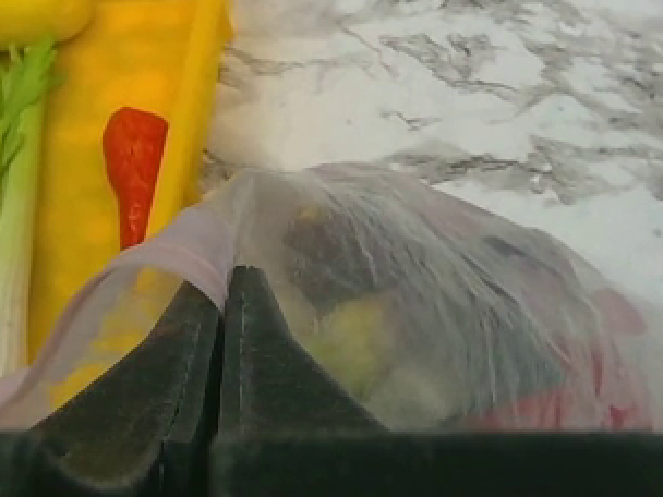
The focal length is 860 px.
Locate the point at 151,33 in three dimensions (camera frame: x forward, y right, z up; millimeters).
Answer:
(555, -120, 143)

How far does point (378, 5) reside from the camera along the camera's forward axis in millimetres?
544

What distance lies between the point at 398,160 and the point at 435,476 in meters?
0.455

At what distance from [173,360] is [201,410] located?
1.5 cm

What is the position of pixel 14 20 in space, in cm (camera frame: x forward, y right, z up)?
(52.5, -20.3, 14.6)

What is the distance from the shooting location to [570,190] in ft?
1.509

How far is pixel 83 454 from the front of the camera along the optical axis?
0.074m

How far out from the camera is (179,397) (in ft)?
0.300

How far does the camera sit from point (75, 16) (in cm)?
54.2

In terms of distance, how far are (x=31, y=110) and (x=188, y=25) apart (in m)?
0.117

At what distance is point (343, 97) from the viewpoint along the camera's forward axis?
512mm

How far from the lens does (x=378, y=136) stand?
494 mm

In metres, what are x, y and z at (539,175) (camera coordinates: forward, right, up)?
(0.467, 0.111, 0.040)

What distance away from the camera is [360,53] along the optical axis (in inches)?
20.73

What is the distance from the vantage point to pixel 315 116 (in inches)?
20.01

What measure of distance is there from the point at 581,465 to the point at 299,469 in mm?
11

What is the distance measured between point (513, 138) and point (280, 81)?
0.479 feet

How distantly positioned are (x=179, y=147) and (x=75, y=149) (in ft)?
0.383
